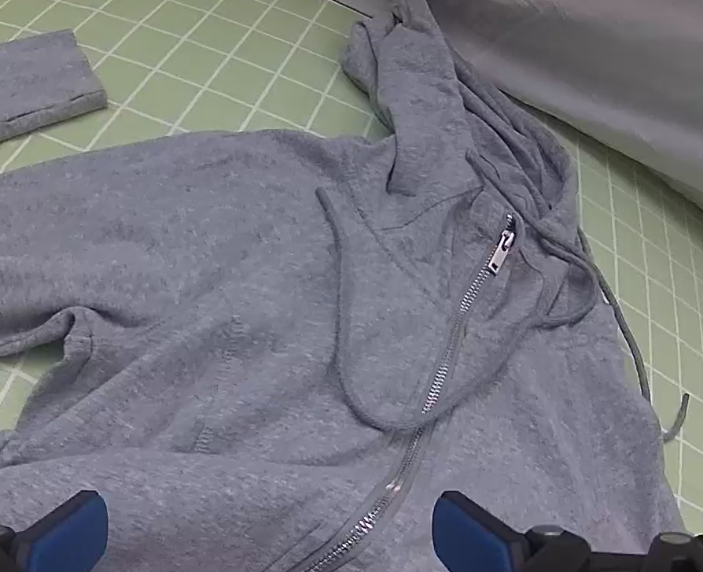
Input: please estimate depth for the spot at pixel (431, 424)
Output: The spot at pixel (431, 424) sits about 31.2 centimeters away.
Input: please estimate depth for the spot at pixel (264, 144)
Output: The spot at pixel (264, 144) sits about 37.1 centimeters away.
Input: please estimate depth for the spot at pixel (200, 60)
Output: The spot at pixel (200, 60) sits about 40.4 centimeters away.
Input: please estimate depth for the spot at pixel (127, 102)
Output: The spot at pixel (127, 102) sits about 36.0 centimeters away.
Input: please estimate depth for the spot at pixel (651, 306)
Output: The spot at pixel (651, 306) sits about 45.9 centimeters away.
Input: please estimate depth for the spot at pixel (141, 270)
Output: The spot at pixel (141, 270) sits about 28.8 centimeters away.
